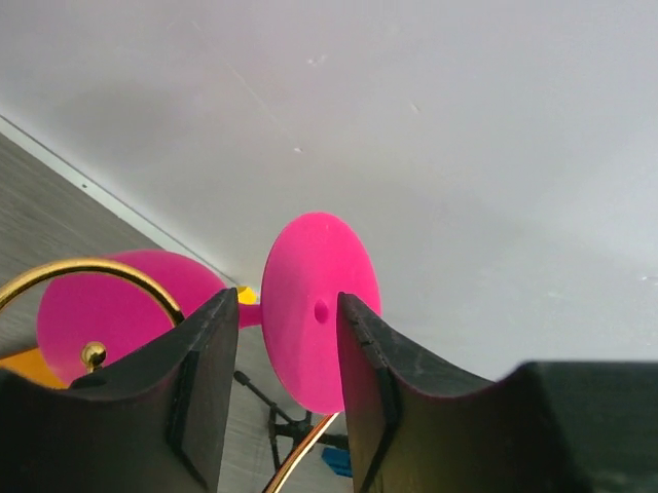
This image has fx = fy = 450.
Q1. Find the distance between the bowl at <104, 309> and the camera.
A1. 22.1 cm

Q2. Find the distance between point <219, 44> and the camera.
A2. 28.8 cm

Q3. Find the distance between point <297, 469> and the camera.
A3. 68.9 cm

